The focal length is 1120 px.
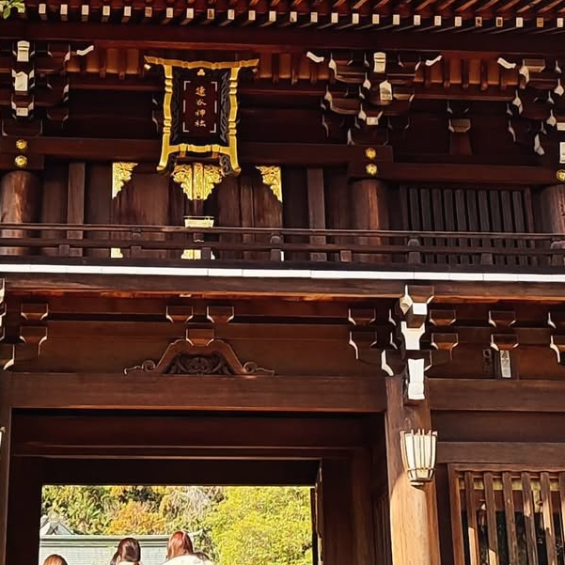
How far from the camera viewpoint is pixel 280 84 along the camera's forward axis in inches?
430

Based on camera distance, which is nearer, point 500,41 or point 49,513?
point 500,41

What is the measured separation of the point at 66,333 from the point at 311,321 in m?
2.26

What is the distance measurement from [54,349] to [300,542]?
27.0m

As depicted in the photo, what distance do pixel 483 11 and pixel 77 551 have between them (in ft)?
101

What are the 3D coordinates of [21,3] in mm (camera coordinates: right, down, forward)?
(-1678, -1795, 7095)

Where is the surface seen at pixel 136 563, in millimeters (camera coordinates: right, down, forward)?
(-1090, 2101, 8368)

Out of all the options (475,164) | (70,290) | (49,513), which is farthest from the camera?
(49,513)

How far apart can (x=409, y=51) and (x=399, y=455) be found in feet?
12.2

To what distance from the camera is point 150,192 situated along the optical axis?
35.2 feet

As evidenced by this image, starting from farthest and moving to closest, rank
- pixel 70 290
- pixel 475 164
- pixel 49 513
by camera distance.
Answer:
pixel 49 513 → pixel 475 164 → pixel 70 290

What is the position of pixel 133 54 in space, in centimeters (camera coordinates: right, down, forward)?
(-140, -214, 1039)

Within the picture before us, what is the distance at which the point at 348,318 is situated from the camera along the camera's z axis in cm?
1021

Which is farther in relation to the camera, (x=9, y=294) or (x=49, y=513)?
(x=49, y=513)

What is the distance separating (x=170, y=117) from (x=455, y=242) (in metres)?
3.04

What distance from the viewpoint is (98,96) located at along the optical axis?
10782 millimetres

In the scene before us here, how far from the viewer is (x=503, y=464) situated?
10.4 meters

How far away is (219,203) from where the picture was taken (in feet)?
35.4

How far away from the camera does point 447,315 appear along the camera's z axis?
10088mm

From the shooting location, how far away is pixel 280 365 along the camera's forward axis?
1043 cm

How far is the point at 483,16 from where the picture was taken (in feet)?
33.6

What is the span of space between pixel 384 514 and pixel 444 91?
413 cm
